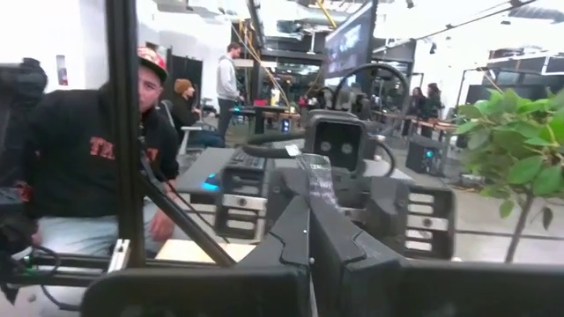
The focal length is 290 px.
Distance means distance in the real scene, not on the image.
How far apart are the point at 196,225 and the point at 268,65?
4.42 meters

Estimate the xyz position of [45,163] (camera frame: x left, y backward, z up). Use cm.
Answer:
(85.5, -103.2, -1.2)

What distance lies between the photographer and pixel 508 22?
437.4 cm

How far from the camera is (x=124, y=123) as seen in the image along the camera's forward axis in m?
0.46

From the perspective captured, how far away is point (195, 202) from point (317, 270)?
872mm

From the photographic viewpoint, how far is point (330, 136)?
0.791ft

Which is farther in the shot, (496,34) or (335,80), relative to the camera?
(496,34)

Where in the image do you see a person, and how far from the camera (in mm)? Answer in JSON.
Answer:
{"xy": [79, 167], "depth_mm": 1048}

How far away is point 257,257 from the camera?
6.1 centimetres

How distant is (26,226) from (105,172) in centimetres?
59.2

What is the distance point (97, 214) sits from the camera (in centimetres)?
111.9

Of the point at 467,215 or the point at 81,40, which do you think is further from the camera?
the point at 81,40

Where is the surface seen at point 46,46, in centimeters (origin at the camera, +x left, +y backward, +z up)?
(329.1, -399.0, 160.8)

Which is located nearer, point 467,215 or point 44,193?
point 44,193

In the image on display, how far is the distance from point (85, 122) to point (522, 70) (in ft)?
18.61

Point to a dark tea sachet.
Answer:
(318, 180)

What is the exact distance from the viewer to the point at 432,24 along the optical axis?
460.6 centimetres

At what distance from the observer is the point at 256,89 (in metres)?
4.53

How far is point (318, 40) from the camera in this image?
476.9 centimetres
